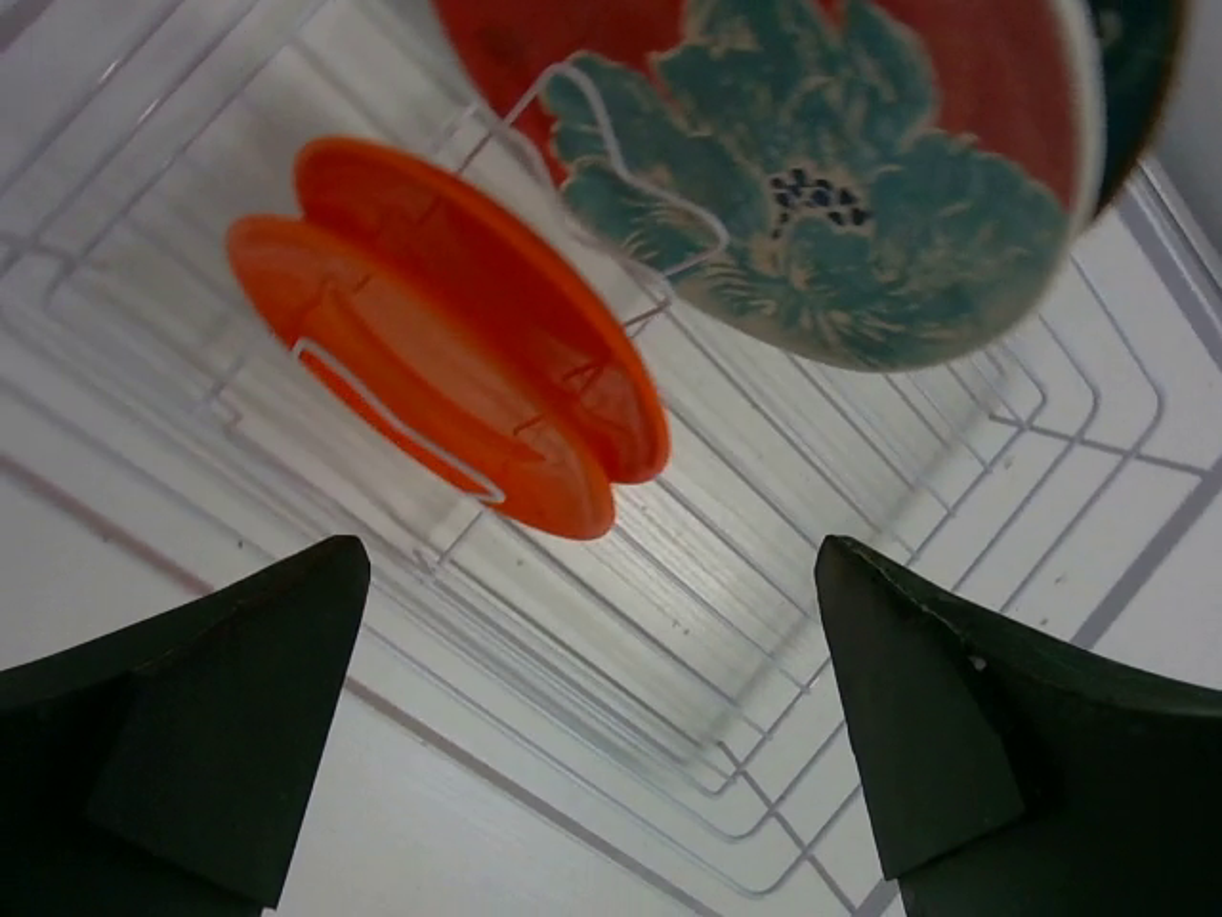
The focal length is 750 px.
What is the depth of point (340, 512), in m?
0.32
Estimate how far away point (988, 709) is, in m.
0.08
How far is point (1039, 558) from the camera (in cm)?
42.9
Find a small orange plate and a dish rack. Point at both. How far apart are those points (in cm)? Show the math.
Small orange plate: pixel (294, 272), depth ≈ 22.3 cm
Dish rack: pixel (646, 663), depth ≈ 37.4 cm
Offset in the image plane ≈ 19.3 cm
Depth offset = 37.4 − 22.3 = 15.1 cm
Straight-line distance = √(offset in the image plane² + depth offset²) = √(19.3² + 15.1²) = 24.5 cm
